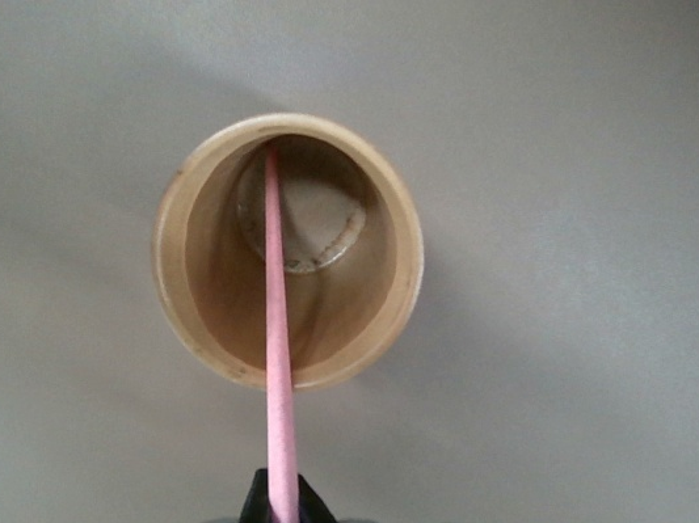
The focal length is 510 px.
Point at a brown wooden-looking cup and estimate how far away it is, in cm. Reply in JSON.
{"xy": [352, 230], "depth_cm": 26.7}
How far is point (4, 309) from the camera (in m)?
0.284
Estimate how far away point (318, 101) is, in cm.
24.9
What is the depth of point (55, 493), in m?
0.327
